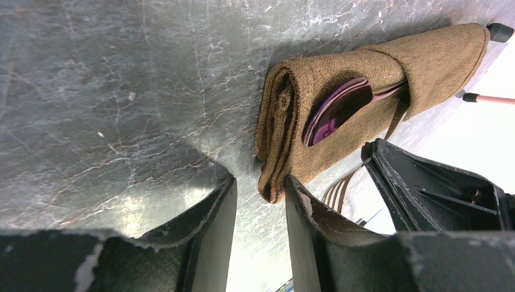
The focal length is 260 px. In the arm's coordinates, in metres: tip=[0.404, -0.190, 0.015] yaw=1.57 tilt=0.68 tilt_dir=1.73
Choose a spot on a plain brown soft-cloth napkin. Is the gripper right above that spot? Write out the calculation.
Plain brown soft-cloth napkin: pixel (433, 58)
Spot straight below the gripper: (258, 179)
Offset right in the picture: about 0.139 m
Offset up in the picture: about 0.036 m
Picture right, in the arm's axes = (cos(yaw), sin(yaw)) = (cos(1.57), sin(1.57)) = (0.001, 1.000)
Picture up, in the arm's axes = (-sin(yaw), cos(yaw)) = (-1.000, 0.001)
Move = offset right * picture right + offset up * picture up = 0.139 * (0.001, 1.000) + 0.036 * (-1.000, 0.001) = (-0.036, 0.139) m
Target = tip + move = (0.404, -0.190) + (-0.036, 0.139) = (0.368, -0.051) m
Length of the move = sqrt((-0.036)^2 + 0.139^2) = 0.144 m
Lined up (within 0.02 m)? 0.144 >= 0.02, so no
